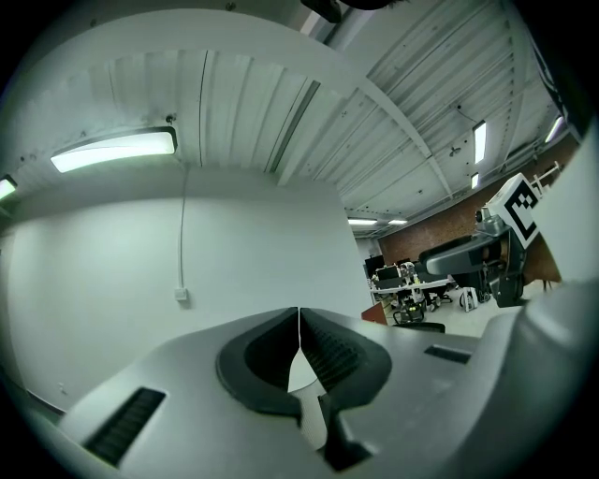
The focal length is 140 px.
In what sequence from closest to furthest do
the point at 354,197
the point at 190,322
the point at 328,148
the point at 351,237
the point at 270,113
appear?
the point at 190,322, the point at 270,113, the point at 328,148, the point at 351,237, the point at 354,197

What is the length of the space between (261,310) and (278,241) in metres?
0.667

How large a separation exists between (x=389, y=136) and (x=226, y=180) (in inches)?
80.93

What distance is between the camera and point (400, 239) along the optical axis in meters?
5.735

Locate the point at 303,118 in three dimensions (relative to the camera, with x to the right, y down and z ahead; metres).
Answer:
(0.043, -1.122, 1.071)

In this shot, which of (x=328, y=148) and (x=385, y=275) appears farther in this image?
(x=385, y=275)

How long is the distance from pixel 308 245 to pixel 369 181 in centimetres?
186.1

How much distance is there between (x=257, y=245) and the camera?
1.312 metres

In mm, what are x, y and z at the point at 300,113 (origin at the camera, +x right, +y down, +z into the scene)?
(17, -1161, 1047)

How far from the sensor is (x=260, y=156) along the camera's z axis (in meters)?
1.448

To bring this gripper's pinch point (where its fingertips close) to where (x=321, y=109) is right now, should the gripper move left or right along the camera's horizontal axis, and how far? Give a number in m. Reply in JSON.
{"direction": "right", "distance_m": 0.165}

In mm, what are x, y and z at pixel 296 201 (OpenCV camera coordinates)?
(-35, -477, 1723)

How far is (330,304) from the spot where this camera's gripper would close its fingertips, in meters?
1.550

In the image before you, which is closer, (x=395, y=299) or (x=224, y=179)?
(x=224, y=179)

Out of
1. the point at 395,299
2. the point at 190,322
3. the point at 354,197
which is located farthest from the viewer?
the point at 395,299

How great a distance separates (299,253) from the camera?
58.83 inches

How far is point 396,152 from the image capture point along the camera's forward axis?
5.483ft

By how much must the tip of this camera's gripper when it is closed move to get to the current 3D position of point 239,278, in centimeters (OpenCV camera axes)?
(-51.9, 27.5, 102.6)

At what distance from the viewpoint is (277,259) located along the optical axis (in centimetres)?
135.6

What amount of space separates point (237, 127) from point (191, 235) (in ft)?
3.459

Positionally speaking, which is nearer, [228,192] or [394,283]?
[228,192]

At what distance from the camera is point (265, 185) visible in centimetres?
158.4

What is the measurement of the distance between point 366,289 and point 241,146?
2333mm

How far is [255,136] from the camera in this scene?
1.173m

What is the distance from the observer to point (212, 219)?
118.4cm

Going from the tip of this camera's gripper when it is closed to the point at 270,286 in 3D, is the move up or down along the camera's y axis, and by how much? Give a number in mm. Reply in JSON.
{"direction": "down", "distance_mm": 372}

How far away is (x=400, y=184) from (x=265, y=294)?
10.888 ft
